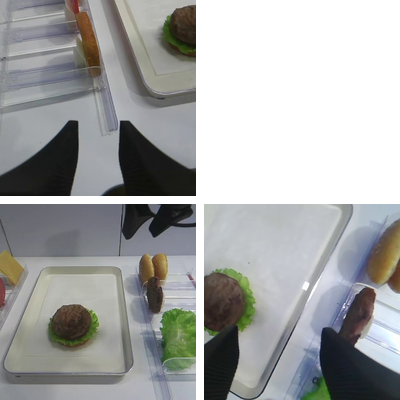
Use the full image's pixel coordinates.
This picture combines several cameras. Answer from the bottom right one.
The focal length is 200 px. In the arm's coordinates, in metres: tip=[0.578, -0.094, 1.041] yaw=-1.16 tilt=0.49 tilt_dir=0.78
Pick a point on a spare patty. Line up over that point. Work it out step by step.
Spare patty: pixel (358, 314)
Spot straight below the gripper: (305, 320)
Gap right in the picture: about 0.070 m
Gap up in the picture: about 0.011 m
Picture right, in the arm's axes = (cos(yaw), sin(yaw)) = (cos(-1.16), sin(-1.16)) = (0.399, -0.917)
Picture up, in the arm's axes = (-sin(yaw), cos(yaw)) = (0.917, 0.399)
Move = gap right * picture right + gap up * picture up = 0.070 * (0.399, -0.917) + 0.011 * (0.917, 0.399) = (0.038, -0.060) m
Goal = tip + move = (0.578, -0.094) + (0.038, -0.060) = (0.616, -0.154) m
Length of the move = sqrt(0.038^2 + (-0.060)^2) = 0.071 m
Lined up before the move (within 0.02 m)? 0.071 >= 0.02, so no
